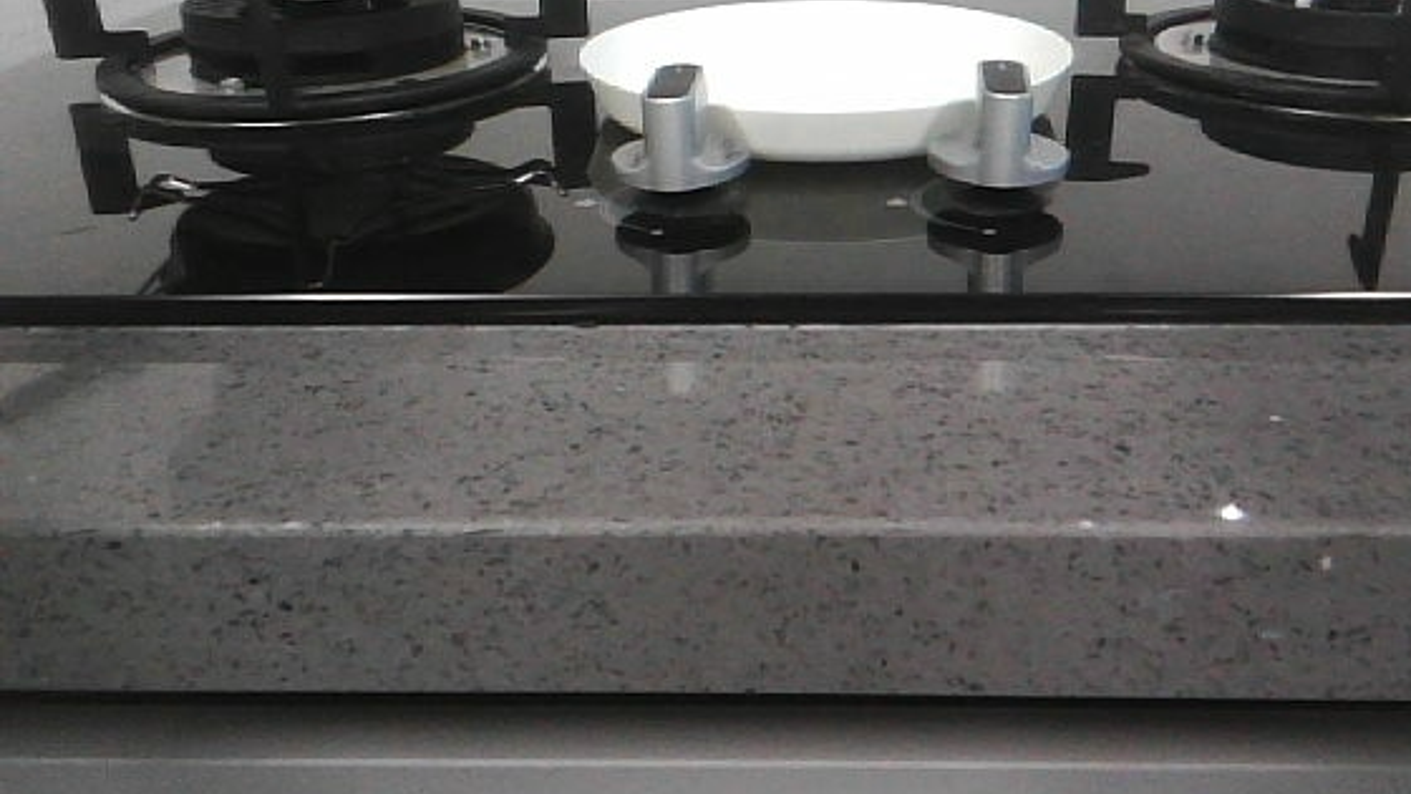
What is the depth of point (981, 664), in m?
0.244
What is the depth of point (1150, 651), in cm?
24.2
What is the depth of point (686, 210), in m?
0.362
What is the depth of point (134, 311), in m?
0.316
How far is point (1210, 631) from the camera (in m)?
0.240
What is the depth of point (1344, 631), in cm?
23.9
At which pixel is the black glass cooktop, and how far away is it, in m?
(767, 155), 0.397 m
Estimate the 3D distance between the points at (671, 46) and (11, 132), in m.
0.574
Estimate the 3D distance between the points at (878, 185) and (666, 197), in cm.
7.4
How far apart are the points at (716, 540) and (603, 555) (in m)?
0.022
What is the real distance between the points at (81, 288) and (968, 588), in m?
0.837
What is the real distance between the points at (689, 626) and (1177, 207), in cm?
66.5
